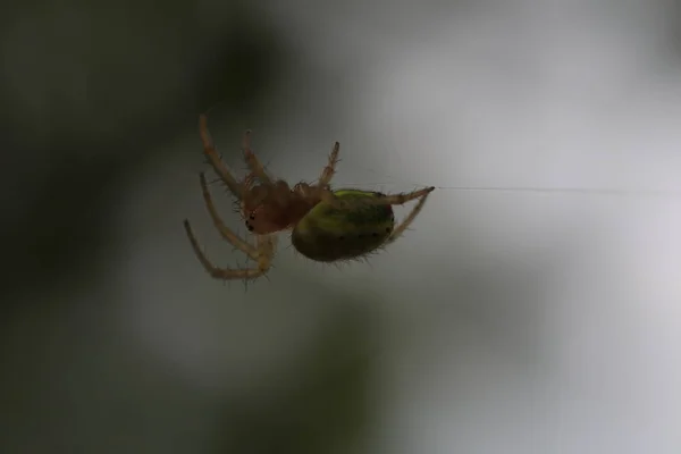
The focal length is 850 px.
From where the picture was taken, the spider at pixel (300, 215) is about 4.1 cm away.
